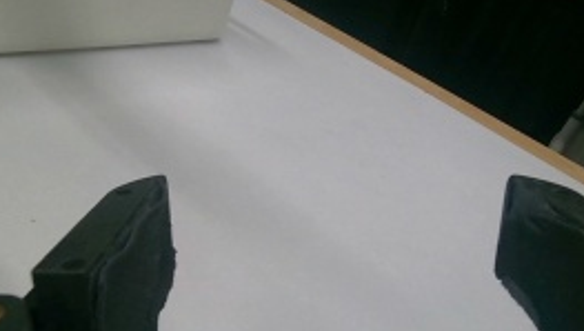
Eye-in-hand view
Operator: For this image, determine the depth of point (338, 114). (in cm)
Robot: Approx. 39.2 centimeters.
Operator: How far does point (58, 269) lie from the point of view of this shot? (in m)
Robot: Approx. 0.064 meters.
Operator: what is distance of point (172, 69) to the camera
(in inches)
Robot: Approx. 14.8 inches.
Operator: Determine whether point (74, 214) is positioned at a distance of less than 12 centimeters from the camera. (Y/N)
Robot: N.
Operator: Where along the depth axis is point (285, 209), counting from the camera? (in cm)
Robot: Approx. 27.1 centimeters.
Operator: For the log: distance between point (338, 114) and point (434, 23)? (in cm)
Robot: Approx. 131.5 centimeters.
